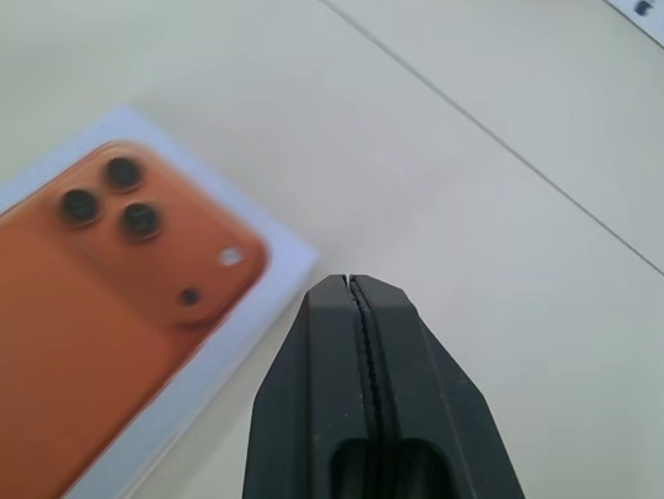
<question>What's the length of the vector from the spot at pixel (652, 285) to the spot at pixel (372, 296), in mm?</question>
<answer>Roughly 253 millimetres</answer>
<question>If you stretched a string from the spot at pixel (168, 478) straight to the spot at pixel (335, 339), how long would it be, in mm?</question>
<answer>Roughly 117 millimetres</answer>
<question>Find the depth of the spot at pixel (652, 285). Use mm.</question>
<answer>Roughly 272 millimetres</answer>
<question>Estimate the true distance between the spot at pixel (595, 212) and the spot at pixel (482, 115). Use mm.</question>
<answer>Roughly 86 millimetres</answer>
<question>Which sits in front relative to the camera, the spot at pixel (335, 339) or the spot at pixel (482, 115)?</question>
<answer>The spot at pixel (335, 339)</answer>
